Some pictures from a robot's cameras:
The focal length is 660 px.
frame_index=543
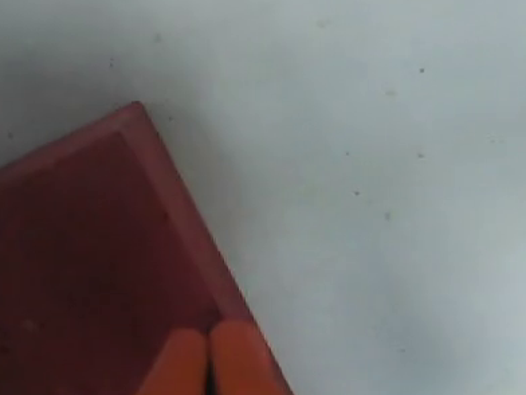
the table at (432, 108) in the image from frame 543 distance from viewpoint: 18.4 centimeters.
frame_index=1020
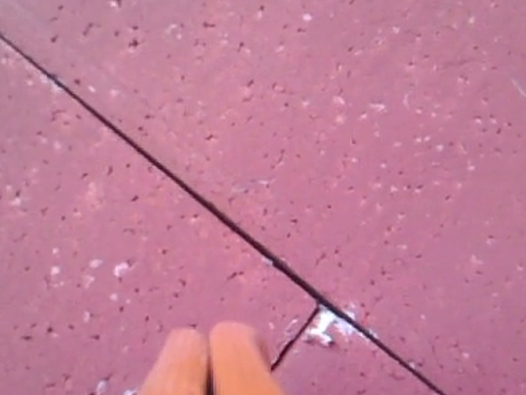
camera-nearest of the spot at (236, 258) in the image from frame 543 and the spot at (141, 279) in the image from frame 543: The spot at (141, 279) in the image from frame 543.
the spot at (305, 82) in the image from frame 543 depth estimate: 17.8 centimeters.
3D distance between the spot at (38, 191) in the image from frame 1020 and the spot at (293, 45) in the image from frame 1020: 7.9 centimeters.
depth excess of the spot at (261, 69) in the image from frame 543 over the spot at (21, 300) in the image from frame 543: 4.2 centimeters.
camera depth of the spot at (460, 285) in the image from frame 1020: 19.4 centimeters.
